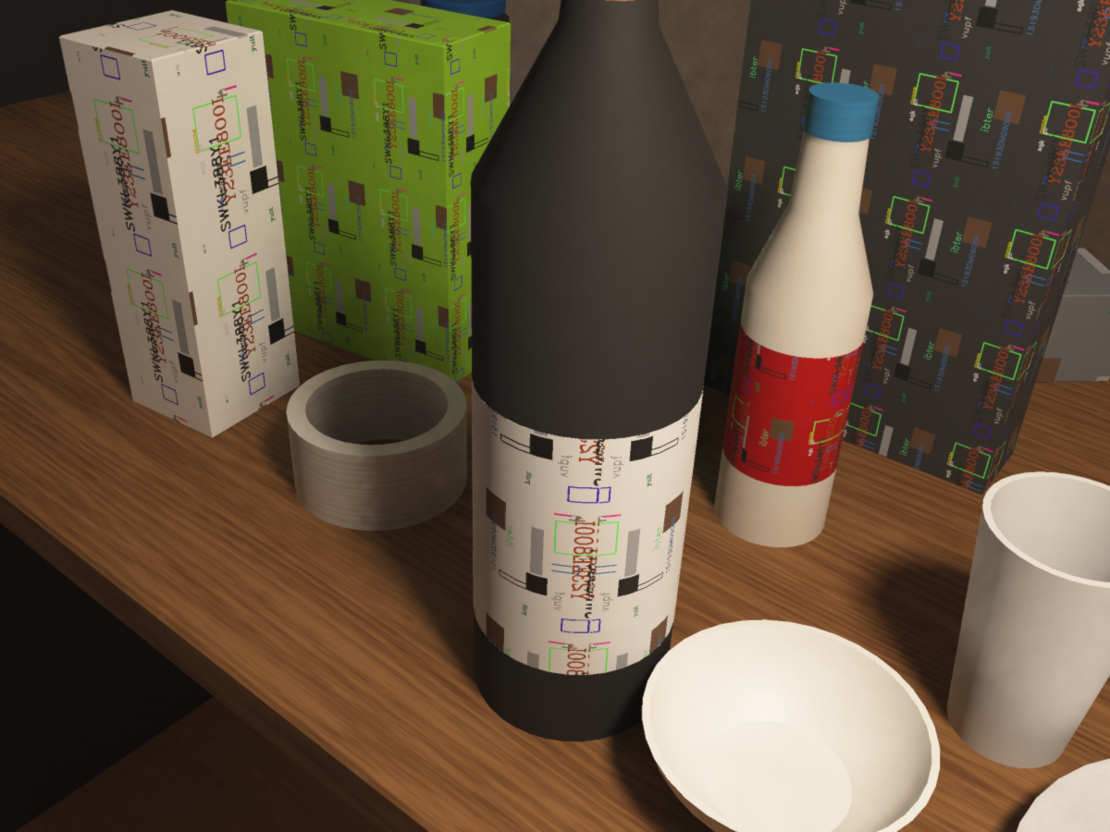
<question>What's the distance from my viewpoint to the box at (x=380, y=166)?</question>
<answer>65.0 centimeters</answer>
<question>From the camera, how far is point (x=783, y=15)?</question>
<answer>58.1 centimeters</answer>
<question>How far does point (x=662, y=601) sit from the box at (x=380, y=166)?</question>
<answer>33.2 centimeters</answer>
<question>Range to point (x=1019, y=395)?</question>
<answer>61.0 centimeters</answer>
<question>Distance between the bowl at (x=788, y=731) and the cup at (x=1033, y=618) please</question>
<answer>11.4 centimeters</answer>
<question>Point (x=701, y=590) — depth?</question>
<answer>55.3 centimeters</answer>
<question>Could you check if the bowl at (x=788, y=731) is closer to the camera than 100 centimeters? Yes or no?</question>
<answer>yes</answer>
